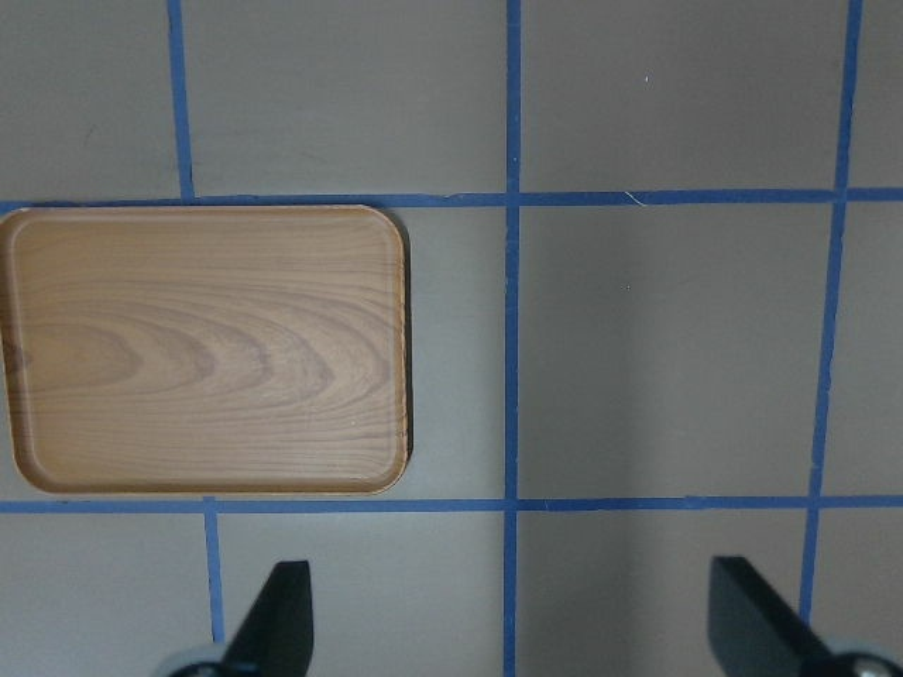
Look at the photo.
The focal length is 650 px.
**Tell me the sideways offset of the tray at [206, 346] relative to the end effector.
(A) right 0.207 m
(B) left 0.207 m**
(B) left 0.207 m

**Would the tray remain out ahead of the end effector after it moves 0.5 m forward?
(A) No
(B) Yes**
(A) No

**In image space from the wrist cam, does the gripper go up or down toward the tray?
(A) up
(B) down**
(A) up

